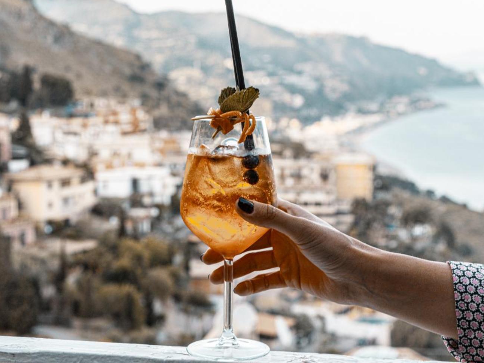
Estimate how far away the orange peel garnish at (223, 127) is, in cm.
71.4
